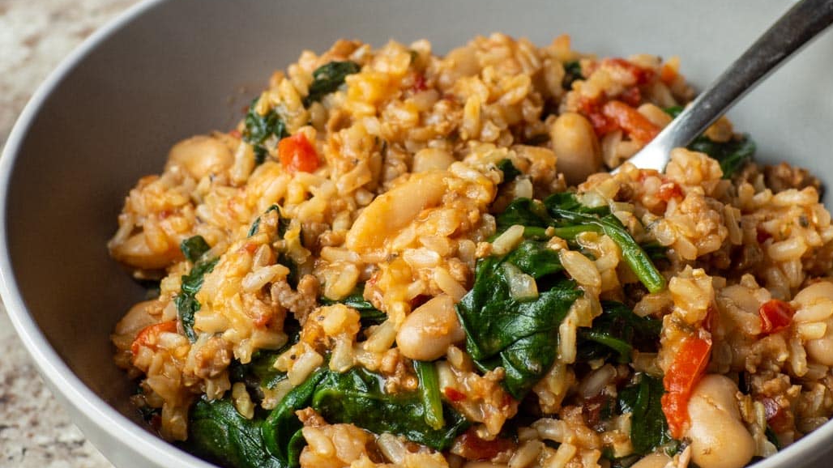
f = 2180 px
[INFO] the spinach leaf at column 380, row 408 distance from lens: 402 mm
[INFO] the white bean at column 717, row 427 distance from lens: 390 mm
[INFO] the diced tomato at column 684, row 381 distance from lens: 399 mm
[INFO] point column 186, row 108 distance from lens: 487 mm
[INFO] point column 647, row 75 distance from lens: 475 mm
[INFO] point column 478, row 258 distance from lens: 410 mm
